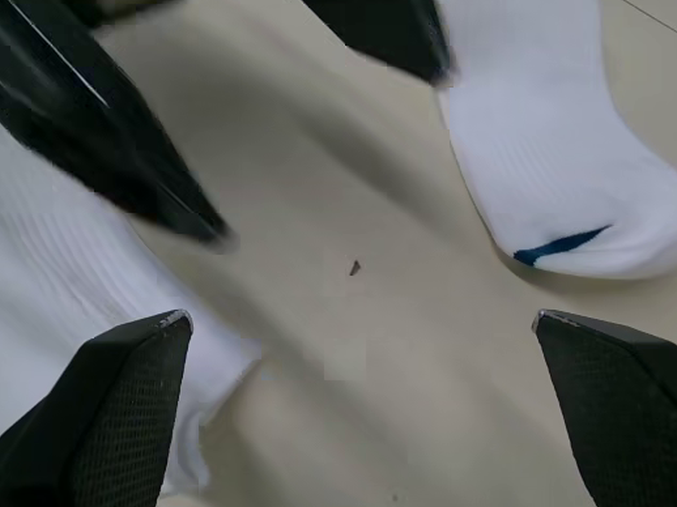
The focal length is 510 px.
**What margin of depth does the spot at pixel column 451, row 425 have over the spot at pixel column 639, row 461?
[a] 8.2 cm
[b] 22.5 cm
[c] 37.1 cm
[d] 13.6 cm**
a

**Is it the spot at pixel column 309, row 460 or the spot at pixel column 158, row 346 that's closer to the camera?
[a] the spot at pixel column 309, row 460
[b] the spot at pixel column 158, row 346**
b

**Do you think the spot at pixel column 116, row 288 or the spot at pixel column 56, row 152 is closer to the camera?
[a] the spot at pixel column 116, row 288
[b] the spot at pixel column 56, row 152**
b

**distance camera the spot at pixel column 326, row 245
[a] 18.2 cm
[b] 11.7 cm**
a

**Please determine how far apart the spot at pixel column 56, row 152 and the spot at pixel column 116, row 288 are.
[a] 4.7 cm
[b] 8.3 cm
[c] 2.6 cm
[d] 14.7 cm**
b

